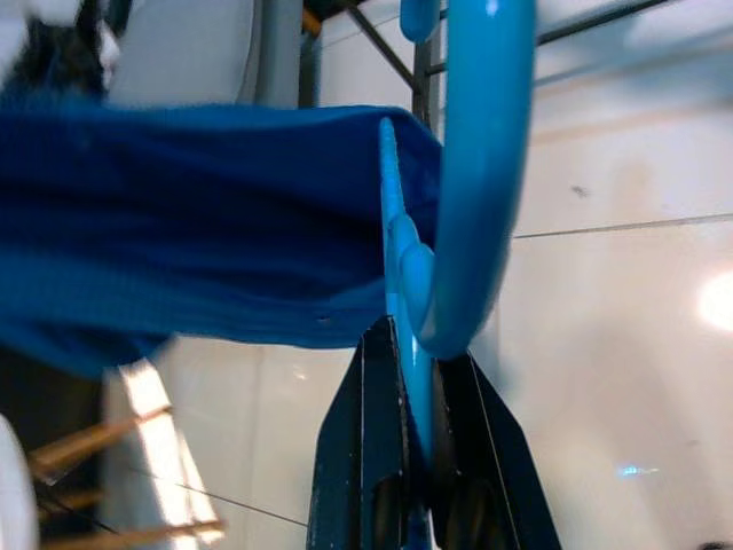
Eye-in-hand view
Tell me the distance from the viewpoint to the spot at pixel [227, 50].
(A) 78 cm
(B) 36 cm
(A) 78 cm
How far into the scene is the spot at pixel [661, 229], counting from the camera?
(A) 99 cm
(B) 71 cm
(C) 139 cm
(B) 71 cm
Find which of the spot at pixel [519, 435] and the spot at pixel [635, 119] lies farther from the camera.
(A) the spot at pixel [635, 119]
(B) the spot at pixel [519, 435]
(A) the spot at pixel [635, 119]
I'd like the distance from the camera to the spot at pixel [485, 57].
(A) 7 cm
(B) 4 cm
(A) 7 cm
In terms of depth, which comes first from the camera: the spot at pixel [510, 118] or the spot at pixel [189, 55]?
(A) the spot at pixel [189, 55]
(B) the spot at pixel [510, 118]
(B) the spot at pixel [510, 118]
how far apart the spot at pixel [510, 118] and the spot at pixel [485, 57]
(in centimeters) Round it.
1 cm
